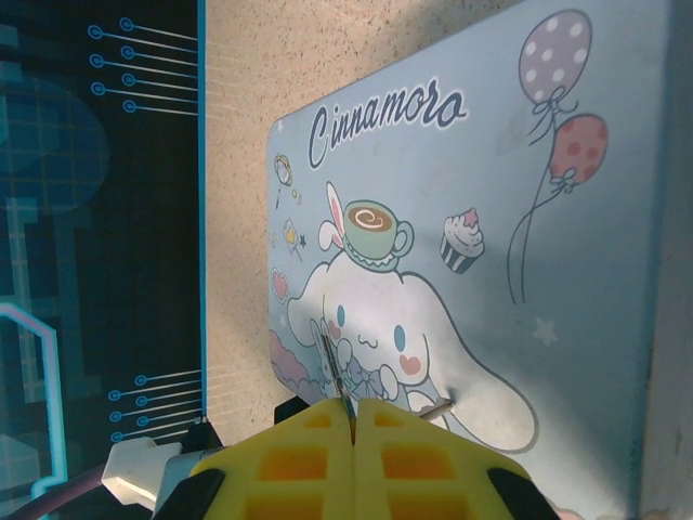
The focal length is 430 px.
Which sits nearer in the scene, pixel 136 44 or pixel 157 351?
pixel 136 44

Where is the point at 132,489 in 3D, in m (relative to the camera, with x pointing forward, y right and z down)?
(0.149, -0.077, 0.080)

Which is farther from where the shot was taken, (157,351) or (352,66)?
(157,351)

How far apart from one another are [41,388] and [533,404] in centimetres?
73.1

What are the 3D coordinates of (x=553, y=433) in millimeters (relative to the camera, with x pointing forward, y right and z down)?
(97, 48, 39)

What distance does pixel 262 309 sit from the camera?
0.44 metres

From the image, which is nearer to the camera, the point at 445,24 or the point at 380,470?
the point at 380,470

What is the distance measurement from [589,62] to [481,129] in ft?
0.09

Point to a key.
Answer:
(334, 368)

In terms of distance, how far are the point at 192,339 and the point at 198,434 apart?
1.976ft

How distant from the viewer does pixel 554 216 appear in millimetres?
94

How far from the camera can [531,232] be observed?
3.90 inches

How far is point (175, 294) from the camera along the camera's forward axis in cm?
69.5

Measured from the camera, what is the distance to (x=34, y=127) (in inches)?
22.05

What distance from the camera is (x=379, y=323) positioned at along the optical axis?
0.496 ft

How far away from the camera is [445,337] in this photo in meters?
0.12

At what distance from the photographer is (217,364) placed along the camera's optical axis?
0.60 m

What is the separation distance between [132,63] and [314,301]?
0.59 metres
